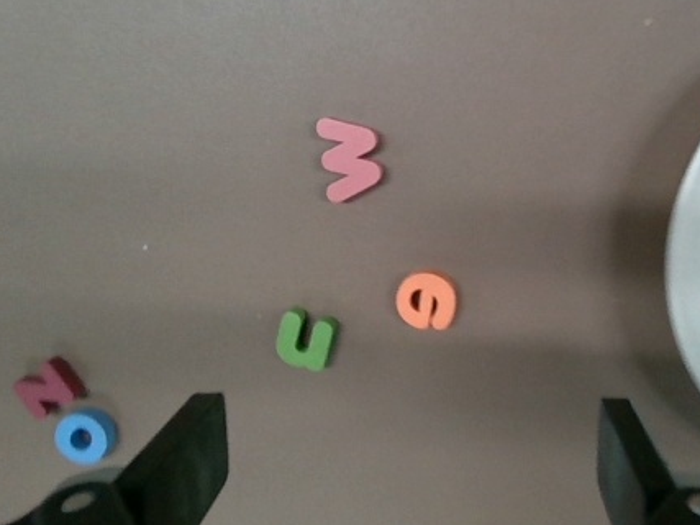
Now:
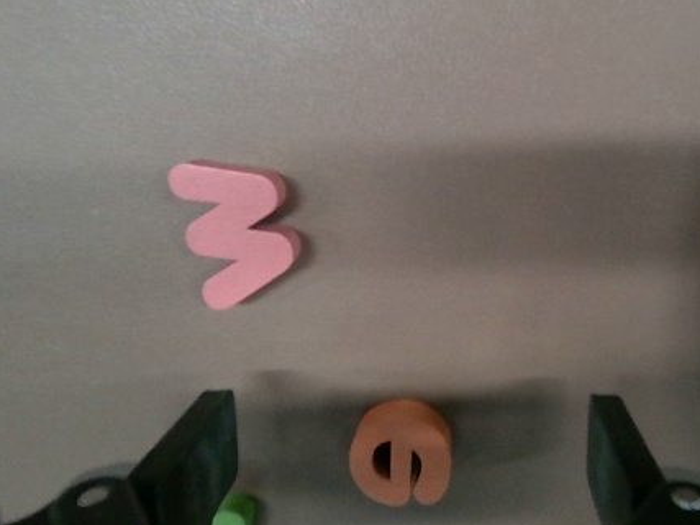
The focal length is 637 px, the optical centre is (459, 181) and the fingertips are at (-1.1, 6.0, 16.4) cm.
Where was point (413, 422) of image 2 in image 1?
[437, 279]
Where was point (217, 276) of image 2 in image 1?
[335, 183]
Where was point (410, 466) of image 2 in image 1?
[431, 305]
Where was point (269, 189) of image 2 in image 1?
[371, 136]
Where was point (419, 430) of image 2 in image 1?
[440, 286]
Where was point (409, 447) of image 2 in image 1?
[432, 294]
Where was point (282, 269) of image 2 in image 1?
[371, 184]
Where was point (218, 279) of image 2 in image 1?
[335, 185]
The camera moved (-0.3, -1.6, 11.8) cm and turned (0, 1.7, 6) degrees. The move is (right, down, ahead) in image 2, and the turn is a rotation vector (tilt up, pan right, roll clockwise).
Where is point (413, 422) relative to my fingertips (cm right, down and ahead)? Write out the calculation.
Match in image 1: (437, 279)
Lens distortion: small
Without the rotation = (437, 279) rotated by (0, -1.7, -6) degrees = (428, 282)
Shift in y = 282 - 422 = -140 px
Pixels from centre = 282 - 181 = 101 px
Depth = (focal length × move down - pixels from centre × move ahead) / shift = (637 × (-1.6) - 101 × 11.8) / (-140) = (-1019.2 - 1191.8) / (-140) = -2211 / (-140) = 15.8 cm
Right of the camera = (x - centre x) × depth / focal length = (413 - 459) × 15.8 / 637 = -1.1 cm
Down from the camera = (y - centre y) × depth / focal length = (422 - 181) × 15.8 / 637 = 6.0 cm
Offset = (right, down, depth) - fingertips = (-1.1, 6.0, 15.8) - (-1.1, 6.0, 16.4) = (0.0, 0.0, -0.6) cm
Between the fingers? yes
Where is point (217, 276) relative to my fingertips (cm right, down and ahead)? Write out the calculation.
Match in image 1: (335, 183)
Lens distortion: small
Without the rotation = (335, 183) rotated by (0, -1.7, -6) degrees = (316, 197)
Shift in x = 316 - 217 = 99 px
Pixels from centre = 316 - 459 = -143 px
Depth = (focal length × move right - pixels from centre × move ahead) / shift = (637 × (-0.3) - (-143) × 11.8) / 99 = (-191.1 - (-1687.4)) / 99 = 1496.3 / 99 = 15.1 cm
Right of the camera = (x - centre x) × depth / focal length = (217 - 459) × 15.1 / 637 = -5.7 cm
Down from the camera = (y - centre y) × depth / focal length = (276 - 181) × 15.1 / 637 = 2.3 cm
Offset = (right, down, depth) - fingertips = (-5.7, 2.3, 15.1) - (-1.1, 6.0, 16.4) = (-4.6, -3.7, -1.3) cm
Between the fingers? no
